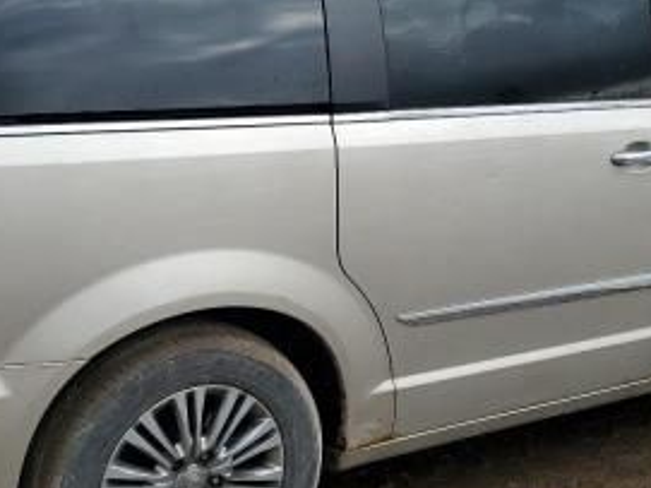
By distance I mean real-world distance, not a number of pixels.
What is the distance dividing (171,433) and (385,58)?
106 centimetres

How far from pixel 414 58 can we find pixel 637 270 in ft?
3.19

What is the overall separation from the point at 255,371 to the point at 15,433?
59cm

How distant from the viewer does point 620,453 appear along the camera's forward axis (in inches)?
162

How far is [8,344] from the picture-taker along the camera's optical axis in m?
2.68

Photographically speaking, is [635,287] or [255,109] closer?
[255,109]

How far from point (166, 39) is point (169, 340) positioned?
2.25ft

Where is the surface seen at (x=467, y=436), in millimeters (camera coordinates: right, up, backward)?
(397, -538, -3550)

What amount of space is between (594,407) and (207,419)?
1.57 meters

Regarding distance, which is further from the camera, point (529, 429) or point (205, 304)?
point (529, 429)

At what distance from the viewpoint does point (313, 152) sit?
301cm

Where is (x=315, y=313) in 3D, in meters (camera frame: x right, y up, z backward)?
(-0.02, -0.17, -3.07)

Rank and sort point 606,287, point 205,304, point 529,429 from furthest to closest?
point 529,429 → point 606,287 → point 205,304

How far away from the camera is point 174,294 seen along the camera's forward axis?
283cm

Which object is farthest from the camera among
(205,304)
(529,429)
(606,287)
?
(529,429)

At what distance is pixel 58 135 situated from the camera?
271 cm

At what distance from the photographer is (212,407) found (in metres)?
3.02

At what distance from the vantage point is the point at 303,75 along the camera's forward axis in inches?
120

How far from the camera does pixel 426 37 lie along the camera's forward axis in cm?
325

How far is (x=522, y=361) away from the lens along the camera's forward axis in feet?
11.6

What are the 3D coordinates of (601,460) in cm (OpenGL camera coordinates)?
(89, -69, -406)

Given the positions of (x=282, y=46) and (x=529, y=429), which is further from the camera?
(x=529, y=429)

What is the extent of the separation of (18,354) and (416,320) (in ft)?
3.46
